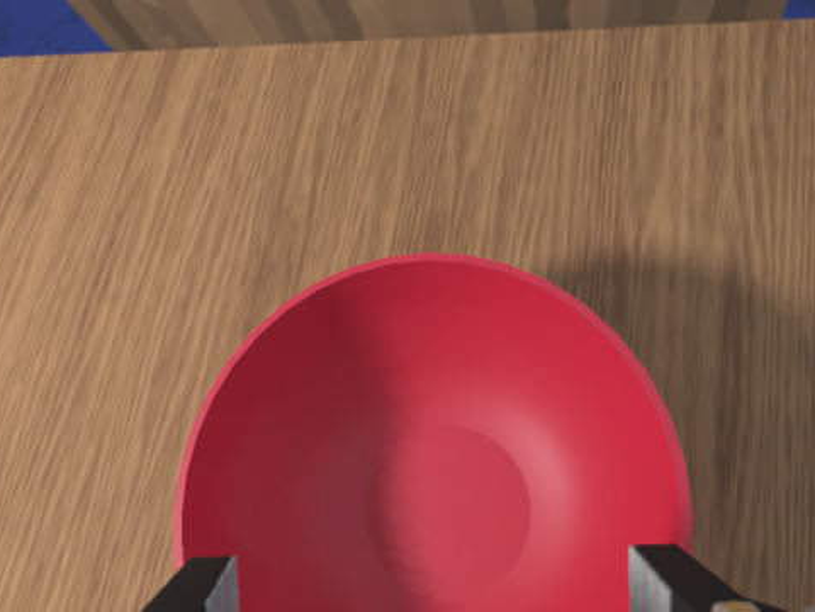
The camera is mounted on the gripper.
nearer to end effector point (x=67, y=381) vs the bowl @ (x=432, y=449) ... The bowl.
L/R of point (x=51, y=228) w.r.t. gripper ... Left.
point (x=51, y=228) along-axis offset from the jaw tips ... 24.5 cm.
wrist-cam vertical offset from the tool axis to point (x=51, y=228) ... Up 9.0 cm.
